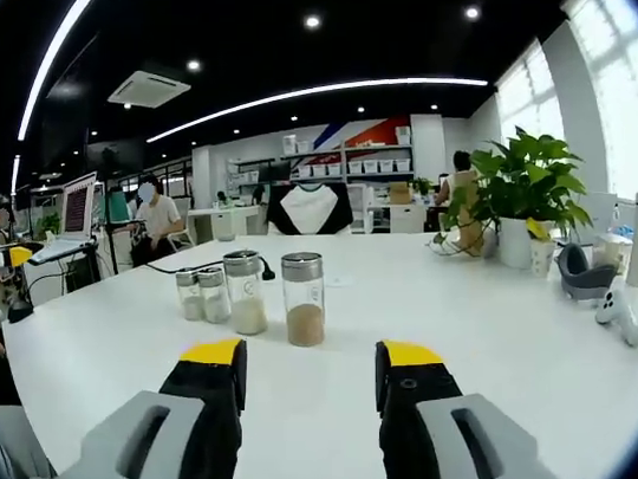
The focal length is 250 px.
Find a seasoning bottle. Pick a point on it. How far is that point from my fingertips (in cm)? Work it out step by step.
Where the fingertips would meet: pixel (331, 331), depth: about 12.8 cm
Seasoning bottle: pixel (301, 266), depth: about 29.6 cm
Forward = object depth - fingertip depth = 29.6 - 12.8 = 16.8 cm
Right of the fingertips: about -2.2 cm
Down from the fingertips: about -1.1 cm
Distance = sqrt(forward^2 + right^2 + down^2) = sqrt(16.8^2 + (-2.2)^2 + (-1.1)^2) = 17.0 cm
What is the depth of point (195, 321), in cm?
38.3
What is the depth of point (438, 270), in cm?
55.1
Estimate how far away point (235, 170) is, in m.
5.43
